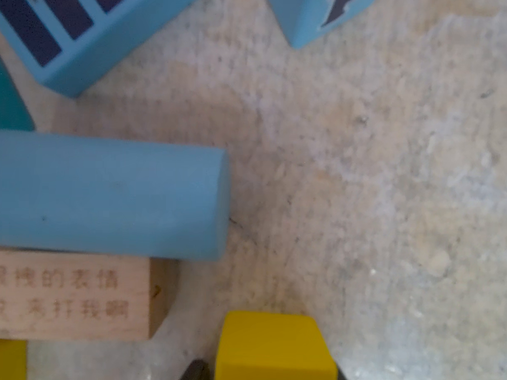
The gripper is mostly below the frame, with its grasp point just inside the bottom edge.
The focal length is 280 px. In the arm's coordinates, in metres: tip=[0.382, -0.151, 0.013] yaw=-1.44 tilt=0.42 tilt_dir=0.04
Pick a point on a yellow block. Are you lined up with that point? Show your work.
Yellow block: pixel (276, 368)
Where the gripper would land: (260, 374)
Error right in the picture ≈ 0.003 m
Error up in the picture ≈ 0.015 m
Picture right, in the arm's axes = (cos(yaw), sin(yaw)) = (cos(-1.44), sin(-1.44)) = (0.130, -0.991)
Picture up, in the arm's axes = (-sin(yaw), cos(yaw)) = (0.991, 0.130)
Move = error right × picture right + error up × picture up = 0.003 × (0.130, -0.991) + 0.015 × (0.991, 0.130) = (0.015, -0.001) m
Goal = tip + move = (0.382, -0.151) + (0.015, -0.001) = (0.397, -0.152) m
Length of the move = √(0.015² + (-0.001)²) = 0.015 m
Lined up (within 0.02 m)? 0.015 < 0.02, so yes
